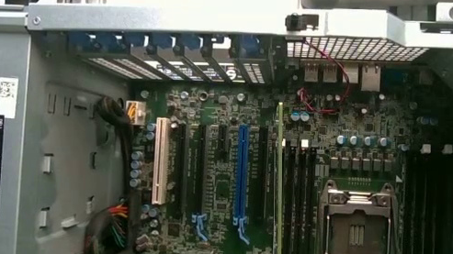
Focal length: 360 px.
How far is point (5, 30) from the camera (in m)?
0.232
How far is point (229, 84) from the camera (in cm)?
37.0
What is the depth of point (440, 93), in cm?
35.5
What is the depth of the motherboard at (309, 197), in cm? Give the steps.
Real size ≈ 30.5 cm
Edge pixels: (142, 197), (450, 197)
Apparent size = 450 - 142 = 308 px
Depth = focal length · real size / apparent size = 360 · 30.5 / 308 = 35.6 cm
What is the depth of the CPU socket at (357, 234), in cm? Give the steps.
Real size ≈ 7.5 cm
Edge pixels: (318, 233), (395, 235)
Apparent size = √((395 - 318)² + (235 - 233)²) = 77 px
Depth = focal length · real size / apparent size = 360 · 7.5 / 77 = 35.1 cm
